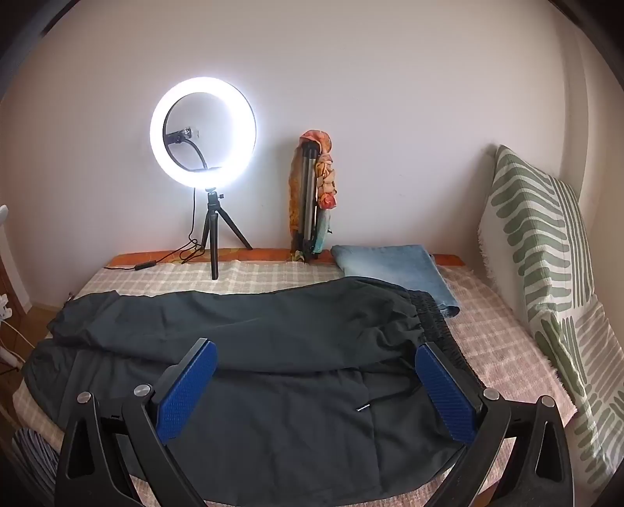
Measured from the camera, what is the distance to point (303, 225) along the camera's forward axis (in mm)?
588

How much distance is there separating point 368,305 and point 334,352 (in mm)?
115

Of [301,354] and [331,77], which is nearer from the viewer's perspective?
[301,354]

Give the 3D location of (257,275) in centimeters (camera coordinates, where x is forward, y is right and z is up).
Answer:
(55.2, -13.4, -1.6)

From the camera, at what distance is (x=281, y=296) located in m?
0.474

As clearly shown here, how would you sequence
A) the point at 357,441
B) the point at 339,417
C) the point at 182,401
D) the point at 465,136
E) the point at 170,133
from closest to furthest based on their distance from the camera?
the point at 182,401 → the point at 357,441 → the point at 339,417 → the point at 170,133 → the point at 465,136

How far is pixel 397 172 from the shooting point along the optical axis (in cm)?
58.3

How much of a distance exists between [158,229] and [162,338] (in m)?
0.417

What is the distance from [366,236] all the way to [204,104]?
0.572 m

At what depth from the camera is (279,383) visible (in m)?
0.308

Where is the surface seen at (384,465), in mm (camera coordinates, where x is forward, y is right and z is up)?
(209, 86, -240)

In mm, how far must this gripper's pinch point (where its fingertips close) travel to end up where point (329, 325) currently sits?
283

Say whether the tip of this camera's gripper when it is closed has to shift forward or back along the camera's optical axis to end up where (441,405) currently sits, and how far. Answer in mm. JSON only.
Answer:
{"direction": "back", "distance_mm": 55}

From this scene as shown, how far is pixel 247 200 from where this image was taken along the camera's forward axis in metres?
0.598

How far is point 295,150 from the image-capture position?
0.488 m

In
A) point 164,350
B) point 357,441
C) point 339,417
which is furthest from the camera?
point 164,350

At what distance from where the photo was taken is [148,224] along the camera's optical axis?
599mm

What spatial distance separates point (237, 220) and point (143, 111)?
445mm

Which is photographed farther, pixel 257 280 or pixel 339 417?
pixel 257 280

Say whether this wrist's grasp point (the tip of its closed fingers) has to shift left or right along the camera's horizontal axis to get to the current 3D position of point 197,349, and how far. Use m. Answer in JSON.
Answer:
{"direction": "left", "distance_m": 0.052}

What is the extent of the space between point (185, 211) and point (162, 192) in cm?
9.4

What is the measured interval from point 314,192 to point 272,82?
0.990 feet

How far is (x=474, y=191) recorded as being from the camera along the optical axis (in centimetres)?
61.7

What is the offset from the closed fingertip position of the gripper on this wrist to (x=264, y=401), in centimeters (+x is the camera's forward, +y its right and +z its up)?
(15.6, -6.9, -14.4)

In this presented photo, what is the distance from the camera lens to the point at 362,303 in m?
0.425

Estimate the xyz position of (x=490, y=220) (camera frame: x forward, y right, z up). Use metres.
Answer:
(0.565, 0.530, 0.147)
